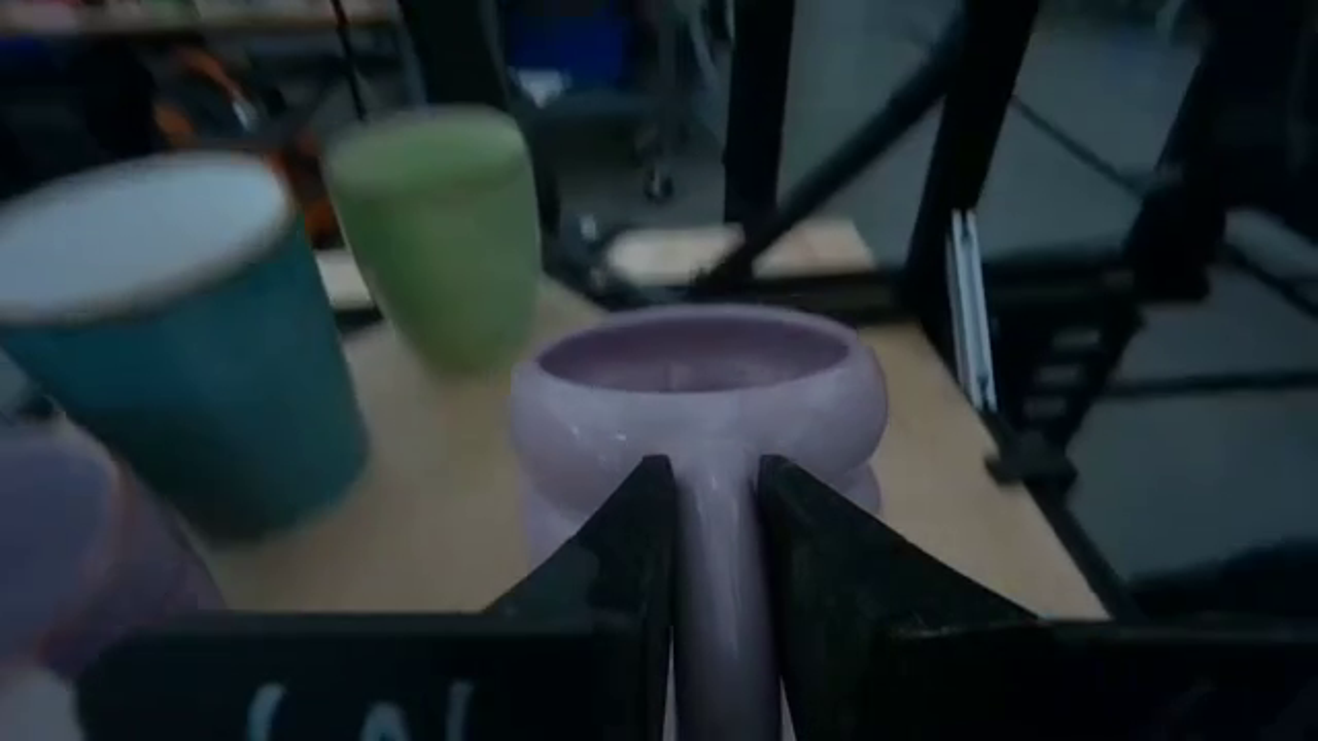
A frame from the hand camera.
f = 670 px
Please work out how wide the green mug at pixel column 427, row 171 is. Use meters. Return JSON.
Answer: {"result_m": 0.079}
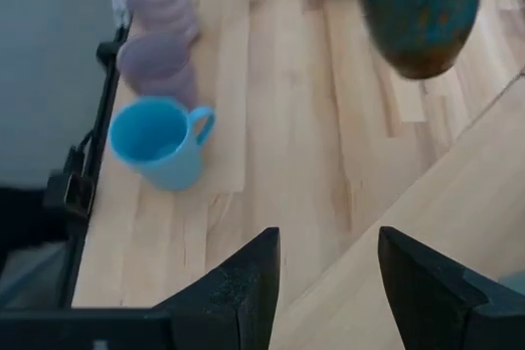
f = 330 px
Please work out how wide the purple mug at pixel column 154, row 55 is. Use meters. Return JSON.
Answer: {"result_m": 0.086}
